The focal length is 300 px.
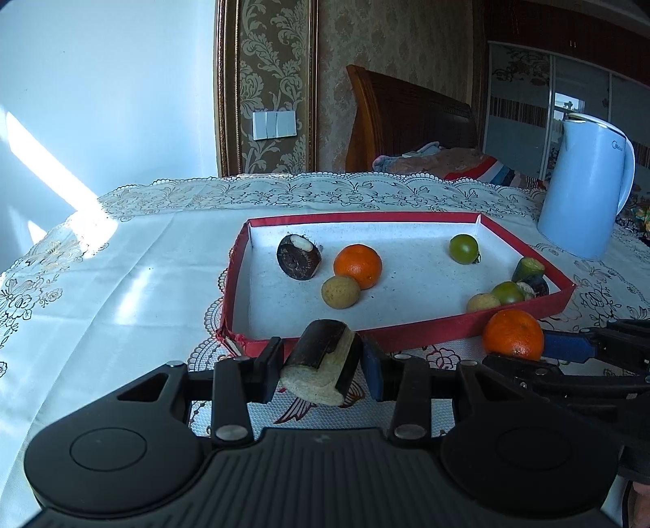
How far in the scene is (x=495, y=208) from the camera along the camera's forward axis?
20.56 inches

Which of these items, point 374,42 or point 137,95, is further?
point 374,42

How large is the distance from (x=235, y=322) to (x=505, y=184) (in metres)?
1.887

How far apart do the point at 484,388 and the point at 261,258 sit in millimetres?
274

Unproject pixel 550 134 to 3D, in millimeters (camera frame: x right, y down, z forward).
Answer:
(2662, -1582, 2521)

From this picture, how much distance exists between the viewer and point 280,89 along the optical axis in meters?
0.858

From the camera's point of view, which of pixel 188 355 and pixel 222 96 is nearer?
pixel 188 355

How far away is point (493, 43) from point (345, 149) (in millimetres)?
3124

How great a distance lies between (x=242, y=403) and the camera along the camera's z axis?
0.073 metres

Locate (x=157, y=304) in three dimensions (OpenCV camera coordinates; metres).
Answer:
(-0.150, 0.032, 0.249)

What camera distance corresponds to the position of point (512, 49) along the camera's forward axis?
2299 mm

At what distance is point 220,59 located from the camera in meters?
0.655

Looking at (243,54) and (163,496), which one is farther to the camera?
(243,54)

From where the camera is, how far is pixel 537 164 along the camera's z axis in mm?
2778

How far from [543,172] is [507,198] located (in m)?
3.222

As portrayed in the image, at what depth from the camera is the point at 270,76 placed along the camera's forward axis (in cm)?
80.7

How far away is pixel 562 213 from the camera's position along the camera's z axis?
37.9cm
